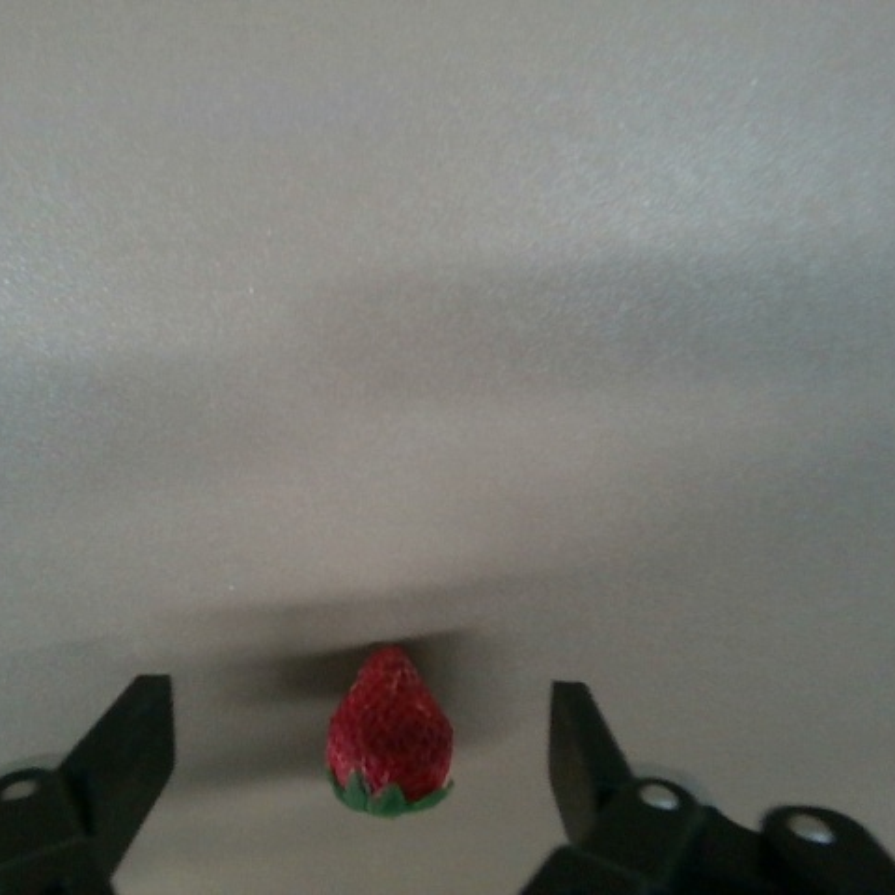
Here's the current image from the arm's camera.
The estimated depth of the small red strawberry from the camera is 16 cm.
